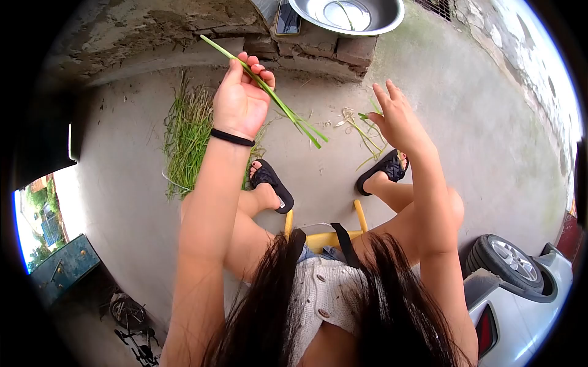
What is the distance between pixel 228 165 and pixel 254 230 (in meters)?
0.223

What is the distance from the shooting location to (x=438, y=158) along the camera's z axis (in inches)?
8.79

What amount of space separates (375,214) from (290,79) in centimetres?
67.3

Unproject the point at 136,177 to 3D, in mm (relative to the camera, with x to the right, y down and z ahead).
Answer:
(-1151, -39, 913)

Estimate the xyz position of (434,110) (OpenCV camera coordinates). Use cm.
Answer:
(59.2, -32.8, 63.9)

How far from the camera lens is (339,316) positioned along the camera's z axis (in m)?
0.201

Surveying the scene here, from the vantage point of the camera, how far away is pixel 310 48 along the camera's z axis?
0.468m

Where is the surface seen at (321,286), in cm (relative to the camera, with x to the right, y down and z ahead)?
(2.9, 16.4, 26.4)

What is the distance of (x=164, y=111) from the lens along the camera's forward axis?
0.765 metres

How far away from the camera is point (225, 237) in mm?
251

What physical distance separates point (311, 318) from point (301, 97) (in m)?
0.714

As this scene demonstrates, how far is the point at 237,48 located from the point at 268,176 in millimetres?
486

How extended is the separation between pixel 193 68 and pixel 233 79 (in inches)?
31.92

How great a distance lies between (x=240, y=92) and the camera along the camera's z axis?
0.195m

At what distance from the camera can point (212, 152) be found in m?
0.202

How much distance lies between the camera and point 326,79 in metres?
0.658

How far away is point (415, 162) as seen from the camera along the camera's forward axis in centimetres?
23.4

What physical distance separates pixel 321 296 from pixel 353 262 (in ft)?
0.583
